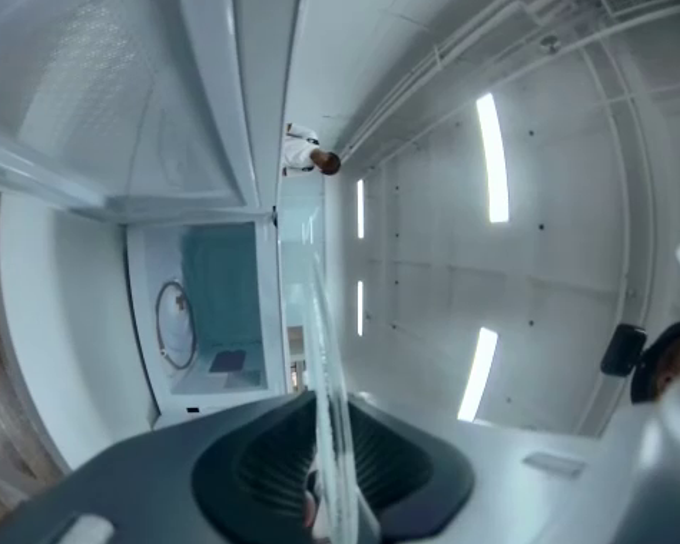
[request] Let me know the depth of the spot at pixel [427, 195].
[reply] around 330.2 centimeters
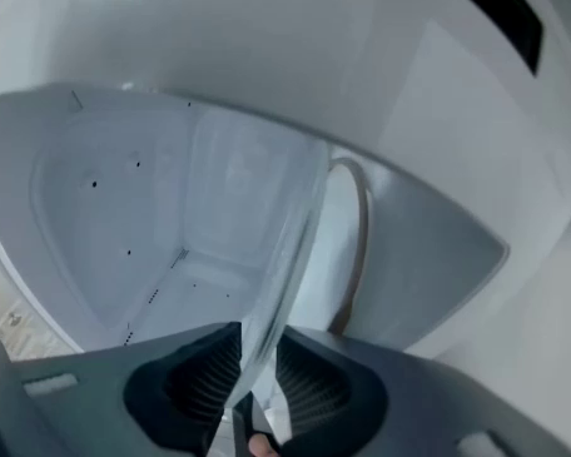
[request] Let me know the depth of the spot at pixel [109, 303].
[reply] around 15.0 centimeters
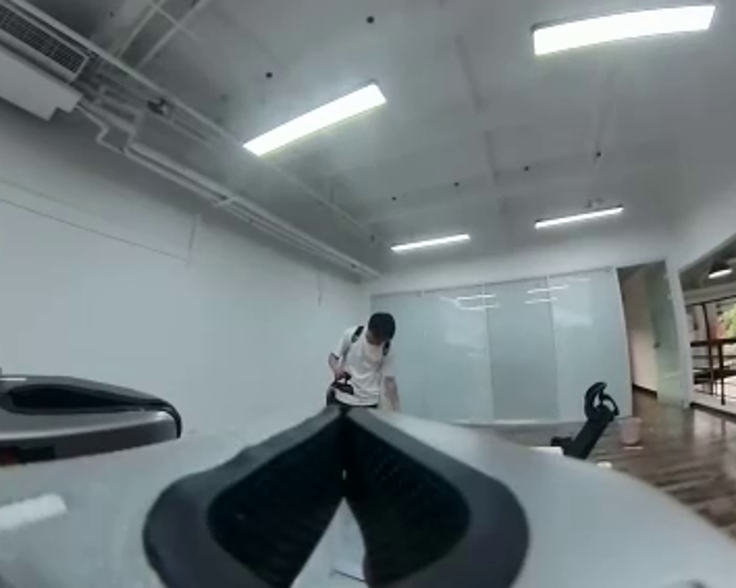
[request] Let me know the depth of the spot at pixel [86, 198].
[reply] around 185.8 centimeters
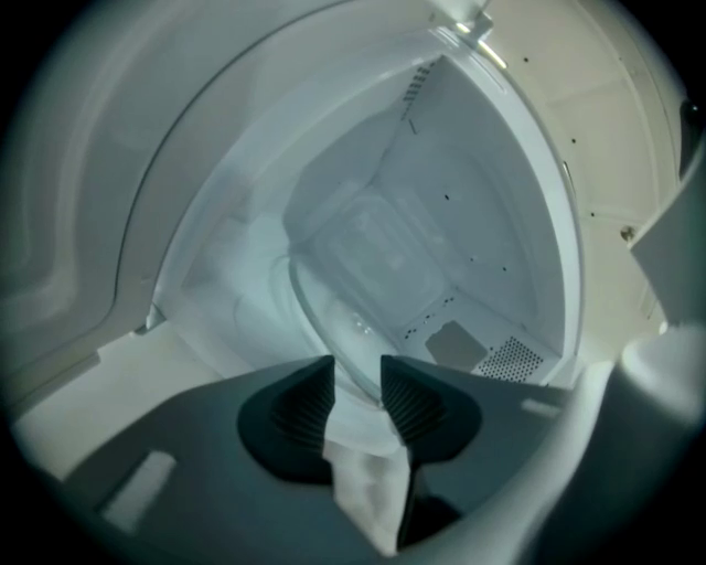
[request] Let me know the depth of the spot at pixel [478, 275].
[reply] around 23.6 centimeters
